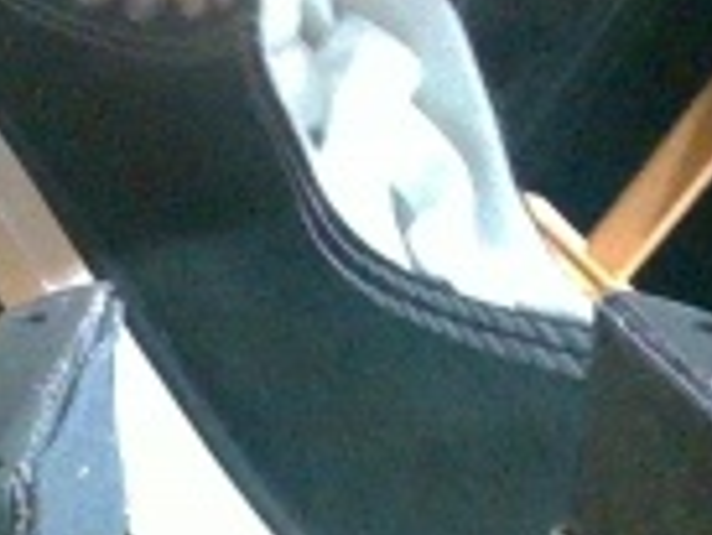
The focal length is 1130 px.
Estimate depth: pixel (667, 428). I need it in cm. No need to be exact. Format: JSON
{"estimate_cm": 9}

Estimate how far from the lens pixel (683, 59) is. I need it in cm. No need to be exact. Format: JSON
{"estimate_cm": 142}

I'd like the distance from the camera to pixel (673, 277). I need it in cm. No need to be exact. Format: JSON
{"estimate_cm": 133}

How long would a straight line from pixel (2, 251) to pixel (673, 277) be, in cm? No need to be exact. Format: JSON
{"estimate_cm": 122}

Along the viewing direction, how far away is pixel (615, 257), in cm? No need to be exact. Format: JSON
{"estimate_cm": 43}

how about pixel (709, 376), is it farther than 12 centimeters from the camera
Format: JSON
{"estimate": false}

